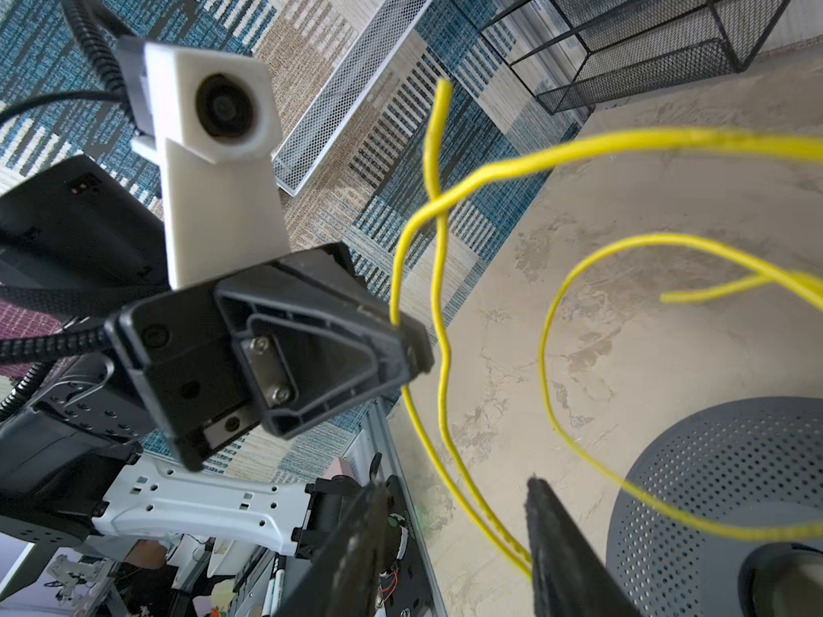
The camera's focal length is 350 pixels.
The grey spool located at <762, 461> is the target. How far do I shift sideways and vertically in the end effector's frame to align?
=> right 0.178 metres, then down 0.078 metres
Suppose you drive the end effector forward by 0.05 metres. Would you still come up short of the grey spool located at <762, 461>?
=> yes
